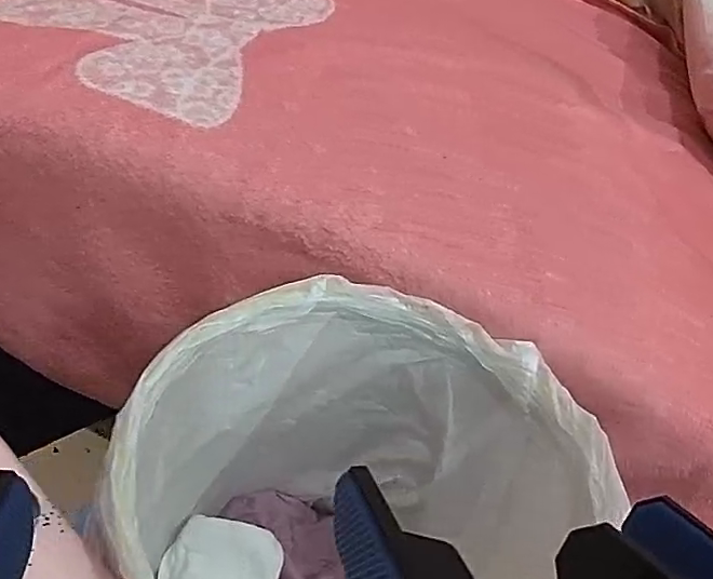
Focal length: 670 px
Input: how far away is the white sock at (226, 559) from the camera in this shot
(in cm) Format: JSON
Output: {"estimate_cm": 37.7}
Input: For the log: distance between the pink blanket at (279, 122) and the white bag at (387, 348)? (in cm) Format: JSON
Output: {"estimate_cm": 15.0}
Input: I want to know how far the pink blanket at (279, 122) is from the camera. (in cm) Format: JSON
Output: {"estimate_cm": 39.7}
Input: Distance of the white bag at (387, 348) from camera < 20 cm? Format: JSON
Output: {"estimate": false}
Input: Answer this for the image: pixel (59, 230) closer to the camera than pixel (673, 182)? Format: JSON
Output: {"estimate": true}
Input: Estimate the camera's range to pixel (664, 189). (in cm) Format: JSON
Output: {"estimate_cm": 51.4}
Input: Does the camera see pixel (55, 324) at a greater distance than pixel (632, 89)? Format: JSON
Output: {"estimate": false}
